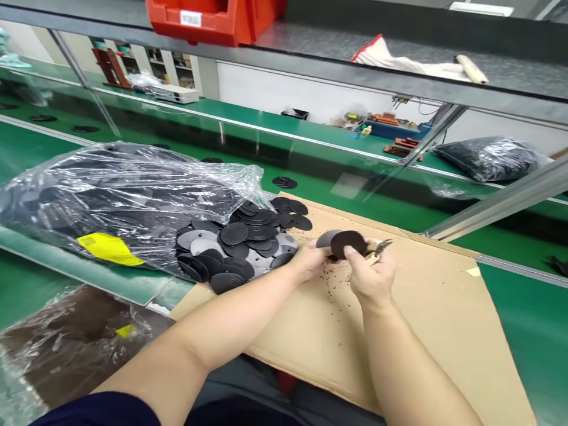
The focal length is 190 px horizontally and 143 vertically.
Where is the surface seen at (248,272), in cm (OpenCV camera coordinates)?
(-6.7, 14.9, 35.1)

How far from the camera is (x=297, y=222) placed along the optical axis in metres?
0.484

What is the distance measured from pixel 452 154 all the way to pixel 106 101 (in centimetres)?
217.0

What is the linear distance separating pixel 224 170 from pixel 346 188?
1.397m

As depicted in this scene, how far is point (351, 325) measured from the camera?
12.90 inches

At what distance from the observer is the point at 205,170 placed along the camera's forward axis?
14.45 inches

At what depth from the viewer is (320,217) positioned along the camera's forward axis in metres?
0.525

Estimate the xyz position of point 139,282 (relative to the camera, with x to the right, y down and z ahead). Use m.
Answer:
(-0.274, 0.175, 0.343)

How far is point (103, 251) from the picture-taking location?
0.280 m

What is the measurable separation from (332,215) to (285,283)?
301 millimetres

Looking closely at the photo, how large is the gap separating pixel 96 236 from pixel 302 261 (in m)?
0.330

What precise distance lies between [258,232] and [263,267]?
0.303 ft

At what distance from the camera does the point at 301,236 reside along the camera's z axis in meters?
0.463

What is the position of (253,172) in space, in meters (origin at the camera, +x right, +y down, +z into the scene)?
(-0.065, -0.113, 0.388)

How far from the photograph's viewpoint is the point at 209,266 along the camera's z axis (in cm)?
32.8

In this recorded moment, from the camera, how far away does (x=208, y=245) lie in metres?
0.359

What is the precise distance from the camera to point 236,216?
1.419 feet
